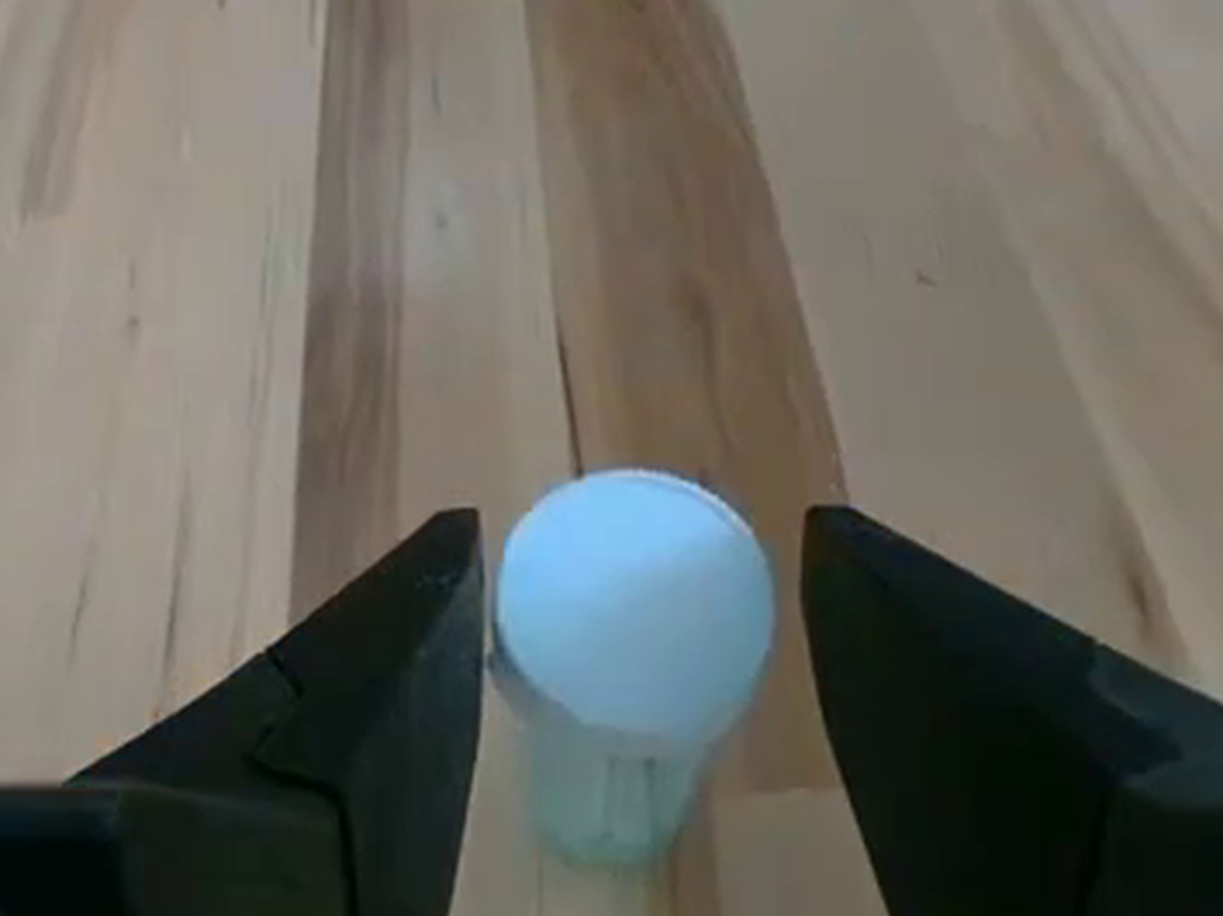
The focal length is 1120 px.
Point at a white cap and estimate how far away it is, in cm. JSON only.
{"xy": [637, 620], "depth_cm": 10.1}
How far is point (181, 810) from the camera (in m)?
0.040
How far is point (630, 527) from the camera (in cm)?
10.5
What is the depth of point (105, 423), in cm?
18.3
